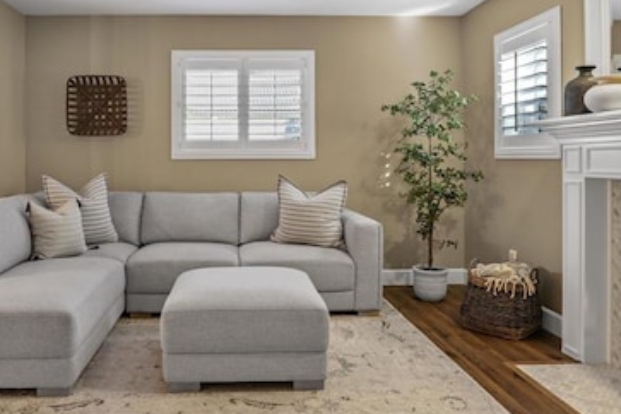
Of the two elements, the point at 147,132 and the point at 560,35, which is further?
the point at 147,132

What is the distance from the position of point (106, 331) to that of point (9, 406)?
824 mm

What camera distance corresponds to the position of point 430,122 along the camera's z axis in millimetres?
4513

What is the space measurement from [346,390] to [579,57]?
241cm

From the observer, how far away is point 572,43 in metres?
3.37

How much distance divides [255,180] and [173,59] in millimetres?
1366

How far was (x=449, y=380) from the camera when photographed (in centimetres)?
294

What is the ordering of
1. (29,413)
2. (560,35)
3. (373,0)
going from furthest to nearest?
(373,0), (560,35), (29,413)

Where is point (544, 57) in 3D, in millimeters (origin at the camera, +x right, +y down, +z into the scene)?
(1556, -1027, 3643)

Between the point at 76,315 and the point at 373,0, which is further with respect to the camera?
the point at 373,0

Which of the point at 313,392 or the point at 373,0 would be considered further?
the point at 373,0

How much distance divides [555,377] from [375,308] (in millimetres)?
1273

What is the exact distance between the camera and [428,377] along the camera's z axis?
2.98m

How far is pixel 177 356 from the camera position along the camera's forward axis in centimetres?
259

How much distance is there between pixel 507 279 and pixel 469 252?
4.36 ft

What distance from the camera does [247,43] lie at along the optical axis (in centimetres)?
463

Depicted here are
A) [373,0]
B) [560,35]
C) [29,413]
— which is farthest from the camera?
[373,0]

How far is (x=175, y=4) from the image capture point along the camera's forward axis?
13.6ft

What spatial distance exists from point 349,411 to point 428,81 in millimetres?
3290

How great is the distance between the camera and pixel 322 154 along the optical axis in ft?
15.8

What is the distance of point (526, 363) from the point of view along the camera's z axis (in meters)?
3.27

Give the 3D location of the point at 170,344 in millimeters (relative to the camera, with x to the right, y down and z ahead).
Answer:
(-716, 687, 2576)

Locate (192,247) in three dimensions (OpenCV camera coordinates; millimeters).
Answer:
(-952, 314, 4028)
